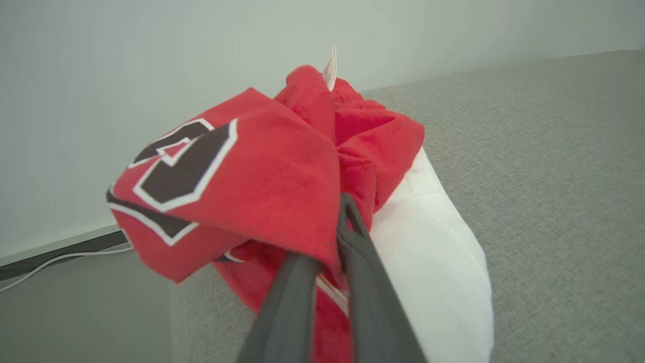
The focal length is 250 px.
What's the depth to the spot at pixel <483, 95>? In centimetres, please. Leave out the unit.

27.2

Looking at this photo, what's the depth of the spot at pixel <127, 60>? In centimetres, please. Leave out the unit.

31.5

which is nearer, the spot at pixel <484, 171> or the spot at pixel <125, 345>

spot at pixel <484, 171>

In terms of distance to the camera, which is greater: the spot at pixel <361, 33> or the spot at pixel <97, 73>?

spot at pixel <361, 33>

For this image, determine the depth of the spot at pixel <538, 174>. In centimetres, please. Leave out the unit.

18.8

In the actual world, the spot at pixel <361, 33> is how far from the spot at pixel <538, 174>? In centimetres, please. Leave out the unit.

32.3

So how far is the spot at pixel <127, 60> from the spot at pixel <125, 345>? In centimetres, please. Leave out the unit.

38.7

